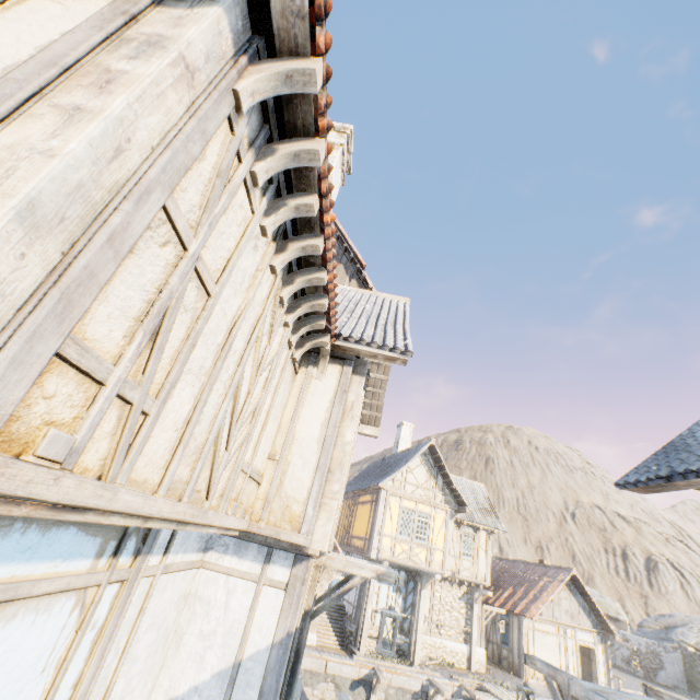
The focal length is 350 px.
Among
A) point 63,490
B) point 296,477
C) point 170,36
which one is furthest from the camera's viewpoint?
point 296,477

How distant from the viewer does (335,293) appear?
4.68 m

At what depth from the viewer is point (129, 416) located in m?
1.91

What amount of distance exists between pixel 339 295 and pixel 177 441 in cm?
631

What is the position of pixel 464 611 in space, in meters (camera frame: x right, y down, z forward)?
(6.51, 14.91, 19.92)

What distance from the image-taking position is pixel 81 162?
1395mm

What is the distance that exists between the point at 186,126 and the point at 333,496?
4.67 meters

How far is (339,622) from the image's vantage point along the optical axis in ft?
57.7

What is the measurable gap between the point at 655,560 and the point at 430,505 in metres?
64.3

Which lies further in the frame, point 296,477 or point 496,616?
point 496,616

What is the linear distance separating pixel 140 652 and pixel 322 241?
16.2ft

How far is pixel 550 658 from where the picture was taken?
20078 millimetres

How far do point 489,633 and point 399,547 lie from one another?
40.0ft

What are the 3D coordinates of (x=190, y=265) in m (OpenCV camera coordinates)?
(-0.98, -0.52, 2.15)

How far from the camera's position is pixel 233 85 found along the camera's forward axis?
86.7 inches

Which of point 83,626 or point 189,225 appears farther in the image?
point 83,626

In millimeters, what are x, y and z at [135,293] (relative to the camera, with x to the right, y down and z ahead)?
(-1098, -288, 1788)

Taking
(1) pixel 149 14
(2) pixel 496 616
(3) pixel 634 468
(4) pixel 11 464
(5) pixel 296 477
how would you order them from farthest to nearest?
(2) pixel 496 616 → (3) pixel 634 468 → (5) pixel 296 477 → (1) pixel 149 14 → (4) pixel 11 464

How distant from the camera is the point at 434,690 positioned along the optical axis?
14375mm

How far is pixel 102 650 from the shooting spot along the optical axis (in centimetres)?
309

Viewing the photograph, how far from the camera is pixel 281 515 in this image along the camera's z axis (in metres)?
4.87

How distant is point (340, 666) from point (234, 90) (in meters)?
18.8

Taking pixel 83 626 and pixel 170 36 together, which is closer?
pixel 170 36
